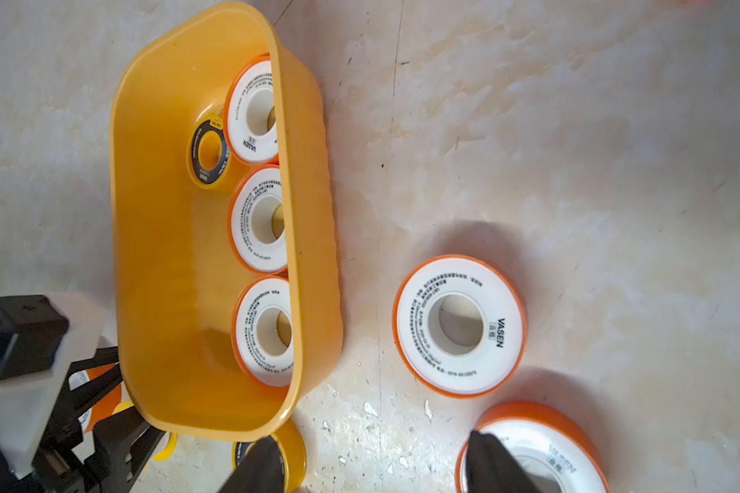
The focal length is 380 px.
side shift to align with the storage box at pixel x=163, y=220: Left by 176 millimeters
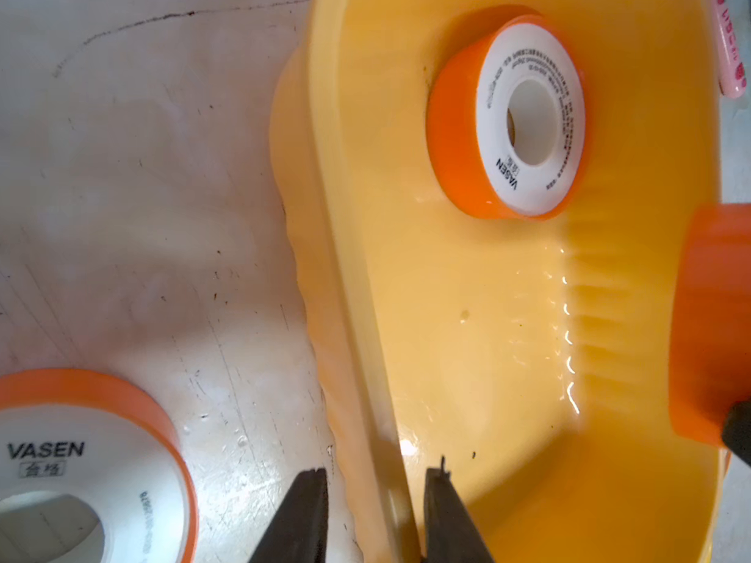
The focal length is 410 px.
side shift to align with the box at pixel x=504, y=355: Right by 64 millimeters
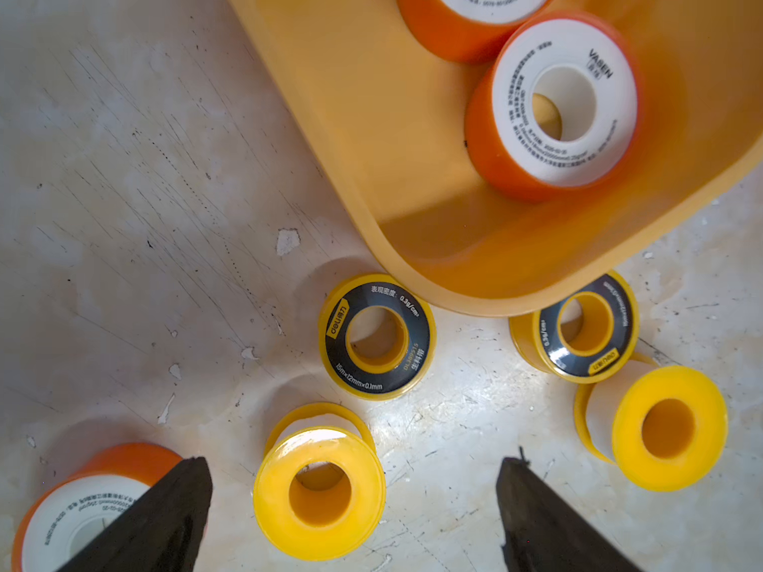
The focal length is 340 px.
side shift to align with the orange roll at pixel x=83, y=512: Left by 108 millimeters
